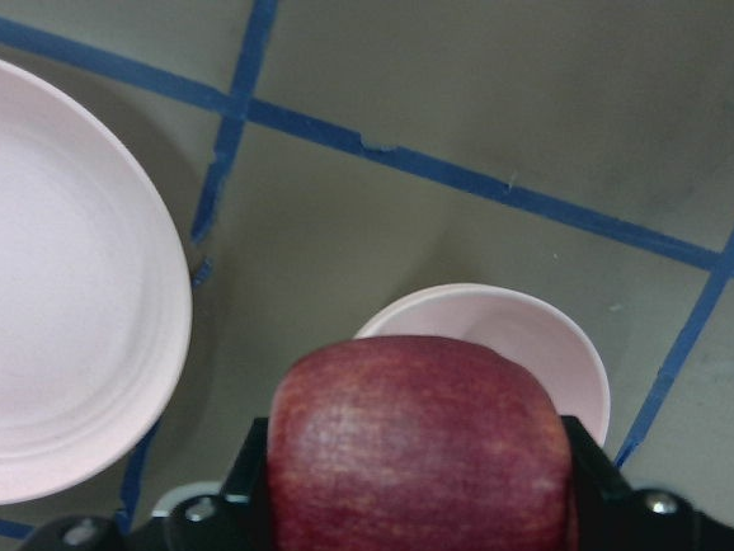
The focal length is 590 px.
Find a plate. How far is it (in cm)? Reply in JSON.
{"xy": [73, 285], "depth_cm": 26.5}
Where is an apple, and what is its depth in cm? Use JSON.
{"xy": [419, 453], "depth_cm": 12.2}
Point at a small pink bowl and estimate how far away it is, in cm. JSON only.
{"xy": [516, 324], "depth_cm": 26.5}
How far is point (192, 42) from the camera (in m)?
0.243
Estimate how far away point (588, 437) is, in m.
0.138
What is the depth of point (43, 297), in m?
0.266
